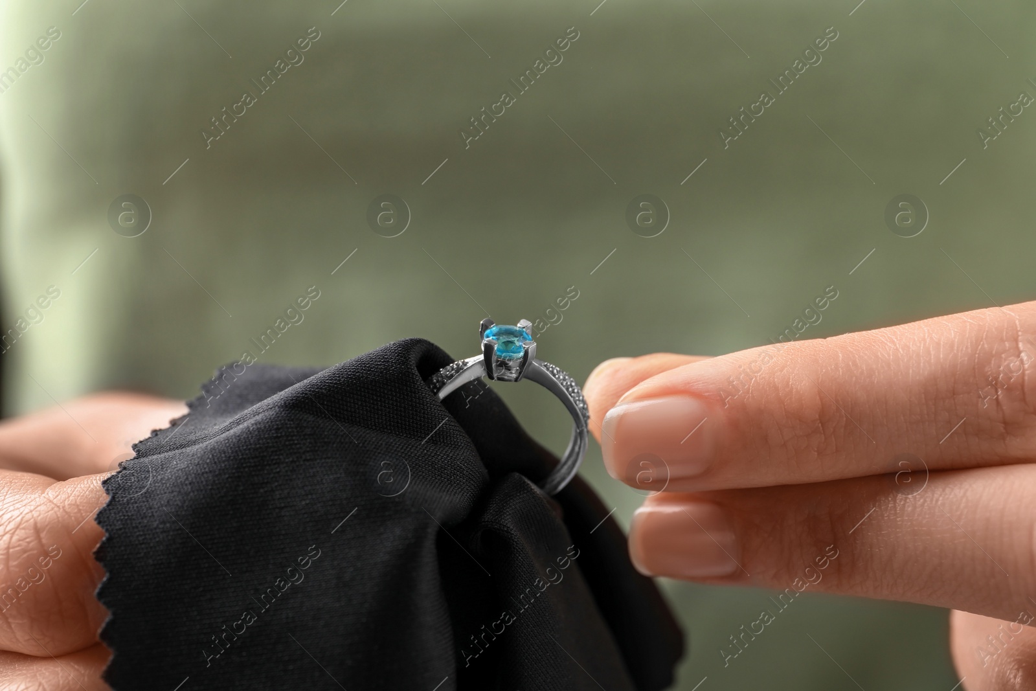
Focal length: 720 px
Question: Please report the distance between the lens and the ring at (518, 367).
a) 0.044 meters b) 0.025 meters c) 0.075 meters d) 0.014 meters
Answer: c

